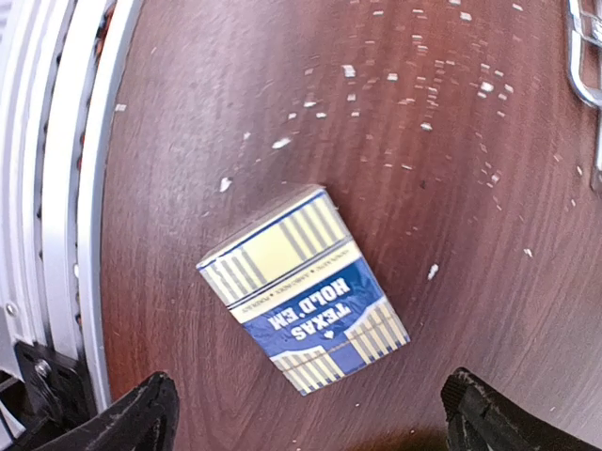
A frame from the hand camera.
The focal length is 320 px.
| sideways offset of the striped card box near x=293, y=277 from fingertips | left: 0.7 centimeters |
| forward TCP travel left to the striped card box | 5.4 centimeters |
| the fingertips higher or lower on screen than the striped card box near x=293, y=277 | lower |
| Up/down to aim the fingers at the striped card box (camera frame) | up |
